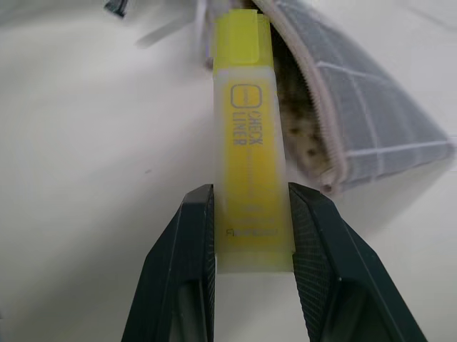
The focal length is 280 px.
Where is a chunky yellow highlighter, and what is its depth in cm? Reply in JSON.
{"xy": [253, 221], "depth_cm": 8.3}
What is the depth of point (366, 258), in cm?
6.1
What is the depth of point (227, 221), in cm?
8.4
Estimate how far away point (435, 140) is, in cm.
17.6
